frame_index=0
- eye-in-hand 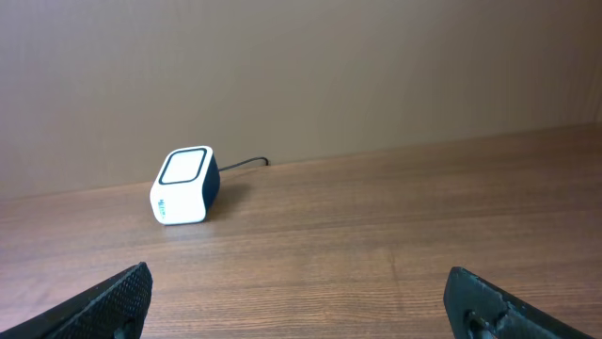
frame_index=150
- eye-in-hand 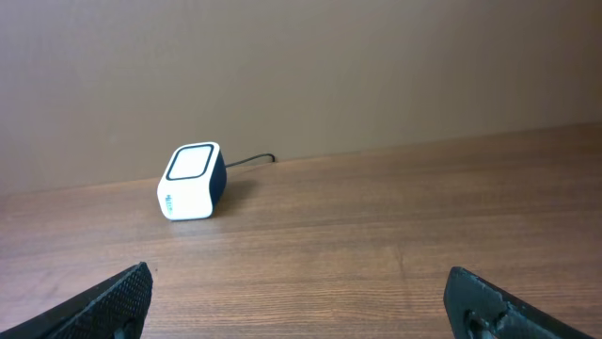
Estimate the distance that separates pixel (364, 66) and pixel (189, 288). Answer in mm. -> 454 mm
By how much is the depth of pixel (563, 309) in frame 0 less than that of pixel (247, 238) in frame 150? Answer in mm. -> 164 mm
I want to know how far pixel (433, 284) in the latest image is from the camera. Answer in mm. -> 303 mm
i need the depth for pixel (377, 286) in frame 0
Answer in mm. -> 316 mm
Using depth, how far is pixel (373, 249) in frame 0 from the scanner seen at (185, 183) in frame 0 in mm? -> 300 mm
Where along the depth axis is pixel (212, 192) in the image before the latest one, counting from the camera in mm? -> 522 mm
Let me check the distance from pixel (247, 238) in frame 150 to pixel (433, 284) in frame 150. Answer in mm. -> 240 mm
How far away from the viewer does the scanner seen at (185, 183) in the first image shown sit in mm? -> 481 mm
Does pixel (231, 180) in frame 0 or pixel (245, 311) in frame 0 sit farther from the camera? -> Pixel (231, 180) in frame 0
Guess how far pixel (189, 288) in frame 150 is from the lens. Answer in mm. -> 356 mm
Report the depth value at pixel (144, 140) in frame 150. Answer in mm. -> 650 mm
